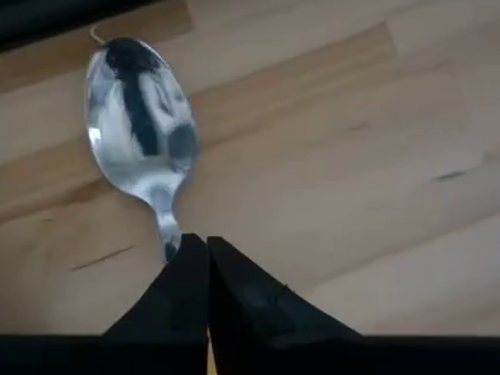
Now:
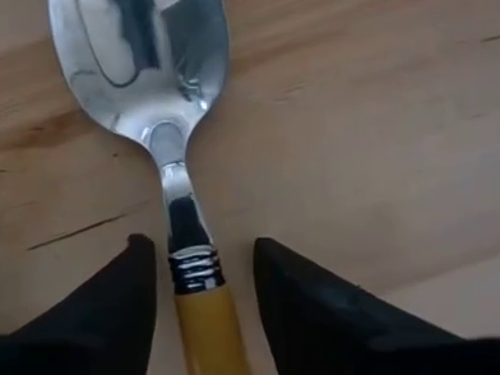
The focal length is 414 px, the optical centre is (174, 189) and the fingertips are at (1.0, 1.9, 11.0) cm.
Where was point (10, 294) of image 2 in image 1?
[58, 301]
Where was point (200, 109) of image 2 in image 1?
[181, 176]
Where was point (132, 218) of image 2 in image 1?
[138, 248]
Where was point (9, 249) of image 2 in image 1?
[56, 271]
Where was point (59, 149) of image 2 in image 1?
[88, 205]
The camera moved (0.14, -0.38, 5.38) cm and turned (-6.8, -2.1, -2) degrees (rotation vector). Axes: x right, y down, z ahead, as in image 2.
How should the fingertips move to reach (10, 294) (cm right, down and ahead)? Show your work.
In image 1: (58, 301)
Lens distortion: small
Without the rotation = (58, 301) rotated by (6.8, 2.1, 2) degrees = (74, 245)
Parallax in x = 74 - 10 = 64 px
Pixels from centre = 74 - 174 = -100 px
Depth = (focal length × move right - pixels from centre × move ahead) / parallax = (414 × 0.14 - (-100) × 5.38) / 64 = (57.96 - (-538)) / 64 = 595.96 / 64 = 9.3 cm
Right of the camera = (x - centre x) × depth / focal length = (10 - 174) × 9.3 / 414 = -3.7 cm
Down from the camera = (y - centre y) × depth / focal length = (294 - 189) × 9.3 / 414 = 2.4 cm
Offset = (right, down, depth) - fingertips = (-3.7, 2.4, 9.3) - (1.0, 1.9, 11.0) = (-4.7, 0.5, -1.7) cm
Would the fingertips close on that exact spot? maybe
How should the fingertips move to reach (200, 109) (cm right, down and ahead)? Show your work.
In image 1: (181, 176)
Lens distortion: small
Without the rotation = (181, 176) rotated by (6.8, 2.1, 2) degrees = (198, 127)
Parallax in y = 127 - 109 = 18 px
Pixels from centre = 127 - 189 = -62 px
Depth = (focal length × move down - pixels from centre × move ahead) / parallax = (414 × (-0.38) - (-62) × 5.38) / 18 = (-157.32 - (-333.56)) / 18 = 176.24 / 18 = 9.8 cm
Right of the camera = (x - centre x) × depth / focal length = (200 - 174) × 9.8 / 414 = 0.6 cm
Down from the camera = (y - centre y) × depth / focal length = (109 - 189) × 9.8 / 414 = -1.9 cm
Offset = (right, down, depth) - fingertips = (0.6, -1.9, 9.8) - (1.0, 1.9, 11.0) = (-0.4, -3.8, -1.2) cm
Would the fingertips close on that exact spot? no
